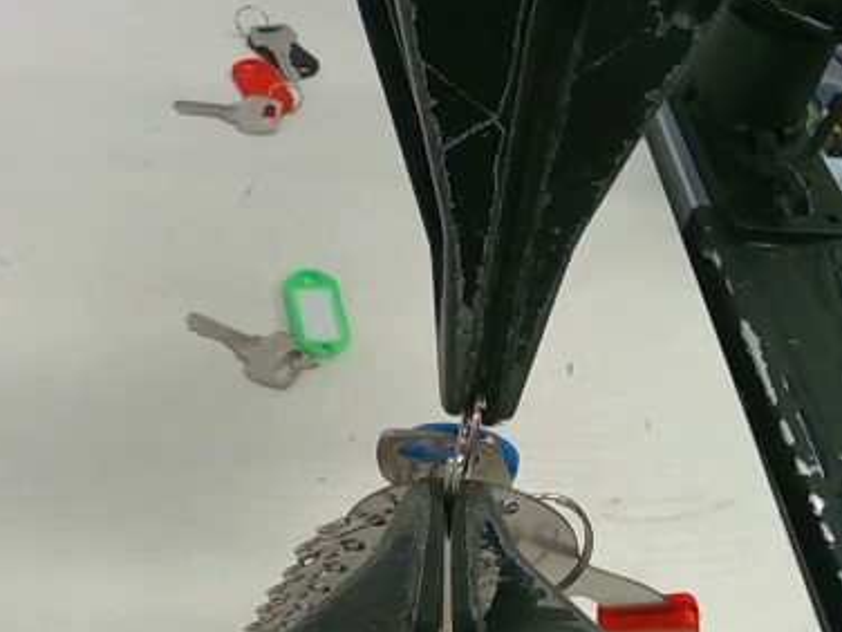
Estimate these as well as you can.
Planning a pinch grasp on the green-tagged key seen at x=316, y=299: how wide is it?
approximately 2.3 centimeters

Checking: how far is the green-tagged key seen at x=316, y=299 from my camera right now?
approximately 35.9 centimeters

Measure the red tag seen at x=256, y=75 to the green-tagged key seen at x=316, y=299, straight line.
approximately 16.1 centimeters

